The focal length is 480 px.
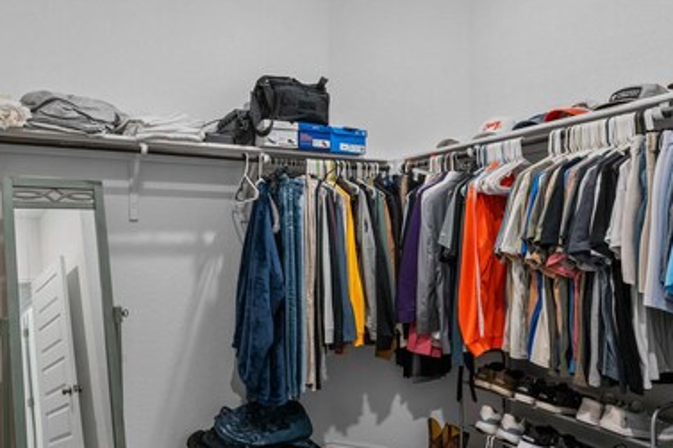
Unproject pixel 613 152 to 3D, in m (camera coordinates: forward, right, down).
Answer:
(1.86, 0.92, -0.24)

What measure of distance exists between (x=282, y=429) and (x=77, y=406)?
38.3 inches

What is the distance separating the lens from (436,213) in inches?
91.8

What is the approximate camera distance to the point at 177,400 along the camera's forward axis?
7.87ft

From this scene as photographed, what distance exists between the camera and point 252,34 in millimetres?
2789

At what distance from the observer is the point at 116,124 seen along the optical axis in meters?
2.07

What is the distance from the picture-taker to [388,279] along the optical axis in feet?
7.94

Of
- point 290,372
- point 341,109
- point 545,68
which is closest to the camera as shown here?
point 290,372

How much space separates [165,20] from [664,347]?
2.56 m

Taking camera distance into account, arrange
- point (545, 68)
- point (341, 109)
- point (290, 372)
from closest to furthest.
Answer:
point (290, 372) < point (545, 68) < point (341, 109)

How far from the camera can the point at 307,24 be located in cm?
301

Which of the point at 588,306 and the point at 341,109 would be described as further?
the point at 341,109

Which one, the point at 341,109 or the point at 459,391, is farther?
the point at 341,109

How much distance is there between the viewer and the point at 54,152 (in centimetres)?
209

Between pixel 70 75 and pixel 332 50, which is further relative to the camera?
pixel 332 50

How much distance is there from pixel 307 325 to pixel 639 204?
1315mm

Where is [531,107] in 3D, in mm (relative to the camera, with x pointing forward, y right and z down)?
(2637, 936, -571)

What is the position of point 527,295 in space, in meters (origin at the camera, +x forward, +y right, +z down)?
(2.08, 0.74, 0.29)

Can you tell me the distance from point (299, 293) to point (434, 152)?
39.8 inches

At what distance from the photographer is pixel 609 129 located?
1936 millimetres

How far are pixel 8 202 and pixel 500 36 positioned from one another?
2553mm

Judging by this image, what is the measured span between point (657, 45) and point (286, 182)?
1.58 metres

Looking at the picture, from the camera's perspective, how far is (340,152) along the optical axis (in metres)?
2.66
